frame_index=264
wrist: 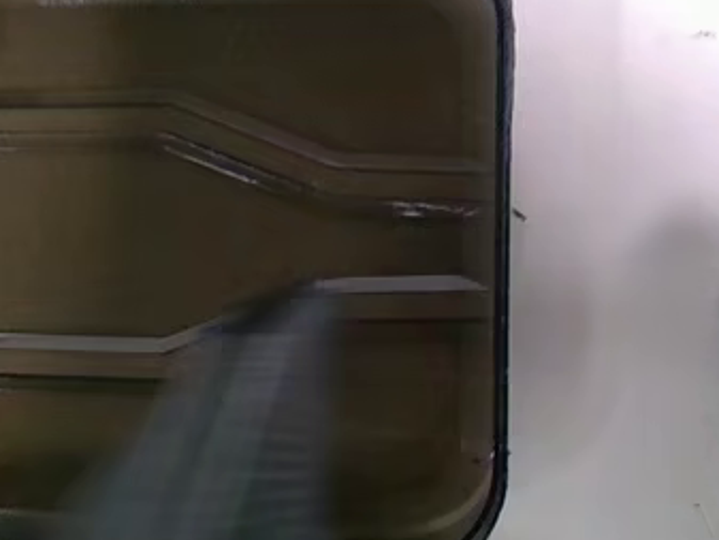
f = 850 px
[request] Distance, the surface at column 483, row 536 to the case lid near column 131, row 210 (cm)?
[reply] The surface at column 483, row 536 and the case lid near column 131, row 210 are 6.5 cm apart.
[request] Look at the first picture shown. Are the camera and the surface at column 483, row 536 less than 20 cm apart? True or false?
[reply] True
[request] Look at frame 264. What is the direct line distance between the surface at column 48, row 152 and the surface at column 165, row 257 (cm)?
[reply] The surface at column 48, row 152 and the surface at column 165, row 257 are 2.3 cm apart.
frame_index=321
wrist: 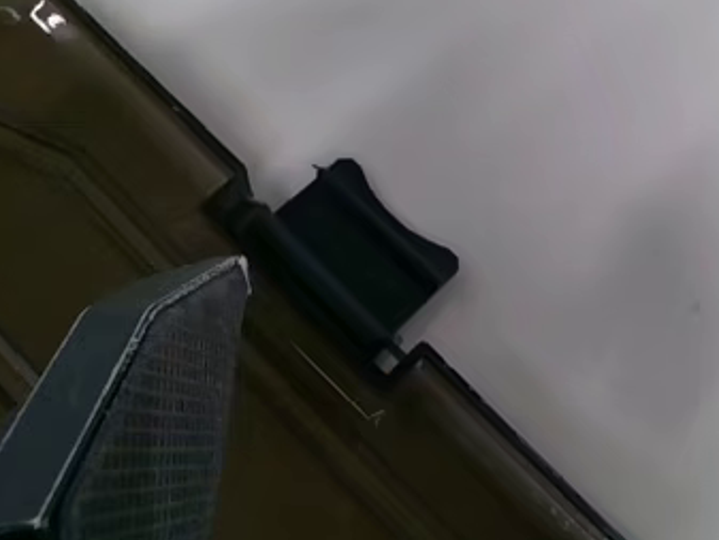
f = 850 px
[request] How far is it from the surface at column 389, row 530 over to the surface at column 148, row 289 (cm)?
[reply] The Euclidean distance from the surface at column 389, row 530 to the surface at column 148, row 289 measures 8.3 cm.
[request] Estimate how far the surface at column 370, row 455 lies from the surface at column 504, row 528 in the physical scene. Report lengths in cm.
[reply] The distance of the surface at column 504, row 528 from the surface at column 370, row 455 is about 2.7 cm.
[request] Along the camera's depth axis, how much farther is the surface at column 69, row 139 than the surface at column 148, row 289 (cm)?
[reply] The front-to-back separation from the surface at column 148, row 289 back to the surface at column 69, row 139 is 8.9 cm.
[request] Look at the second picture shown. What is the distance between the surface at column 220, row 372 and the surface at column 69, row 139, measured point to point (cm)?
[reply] The estimated distance from the surface at column 69, row 139 to the surface at column 220, row 372 is 9.9 cm.
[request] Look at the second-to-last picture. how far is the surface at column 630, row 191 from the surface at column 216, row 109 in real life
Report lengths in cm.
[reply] The surface at column 216, row 109 and the surface at column 630, row 191 sit about 5.6 cm from each other.
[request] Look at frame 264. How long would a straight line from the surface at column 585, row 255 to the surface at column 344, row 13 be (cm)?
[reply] The Euclidean distance from the surface at column 585, row 255 to the surface at column 344, row 13 measures 4.5 cm.
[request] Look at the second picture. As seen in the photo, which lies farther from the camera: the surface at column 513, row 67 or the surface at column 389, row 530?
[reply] When the surface at column 513, row 67 and the surface at column 389, row 530 are compared by camera distance, the farther is the surface at column 513, row 67.
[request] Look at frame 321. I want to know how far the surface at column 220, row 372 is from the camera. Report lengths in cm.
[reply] Relative to the camera, the surface at column 220, row 372 sits at a depth of 9.6 cm.
